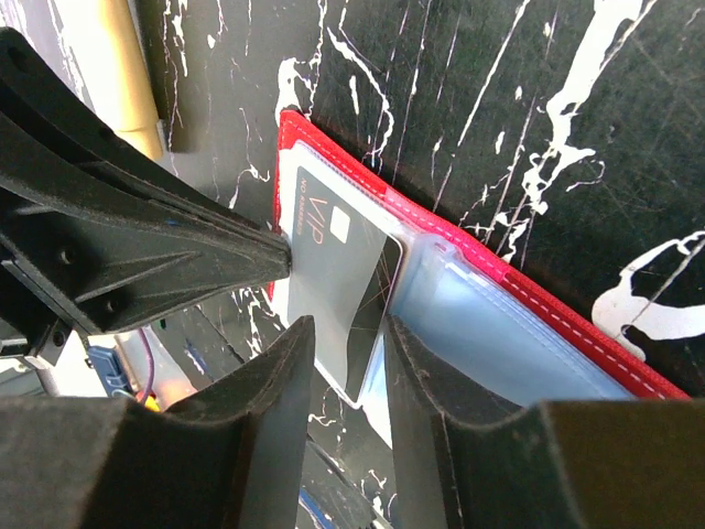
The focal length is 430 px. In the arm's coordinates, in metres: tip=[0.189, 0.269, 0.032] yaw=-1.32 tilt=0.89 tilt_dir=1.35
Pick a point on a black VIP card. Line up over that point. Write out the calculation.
Black VIP card: at (346, 259)
Going straight down, the gripper lands at: (365, 317)
Offset right in the image ~ -0.011 m
Offset up in the image ~ 0.019 m
Image right, in the arm's axes = (cos(yaw), sin(yaw)) = (cos(-1.32), sin(-1.32)) = (0.248, -0.969)
Image up, in the arm's axes = (-sin(yaw), cos(yaw)) = (0.969, 0.248)
Move = offset right * image right + offset up * image up = -0.011 * (0.248, -0.969) + 0.019 * (0.969, 0.248) = (0.016, 0.015) m
Target = tip + move = (0.189, 0.269) + (0.016, 0.015) = (0.205, 0.284) m
Length of the move = sqrt(0.016**2 + 0.015**2) = 0.022 m
Lined up before moving (within 0.02 m)? 0.022 >= 0.02, so no
